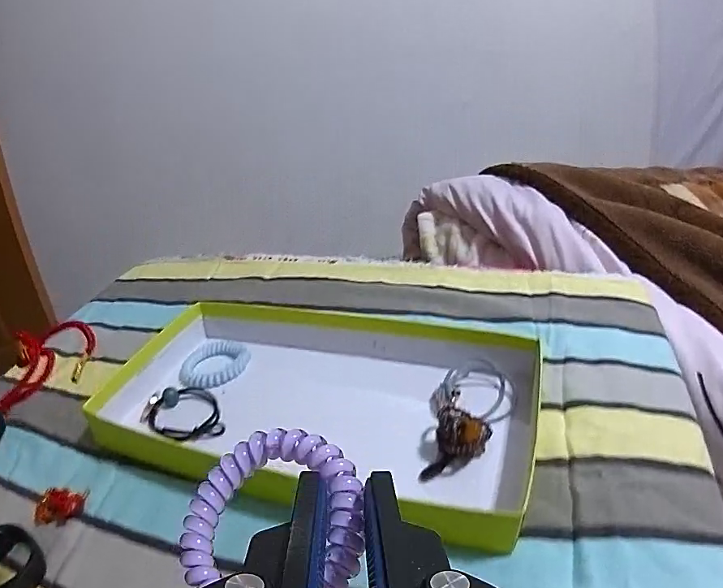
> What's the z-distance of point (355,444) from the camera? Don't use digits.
Twenty-nine centimetres
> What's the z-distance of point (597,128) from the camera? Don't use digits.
One hundred fifty-two centimetres
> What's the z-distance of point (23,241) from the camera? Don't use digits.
Ninety-two centimetres
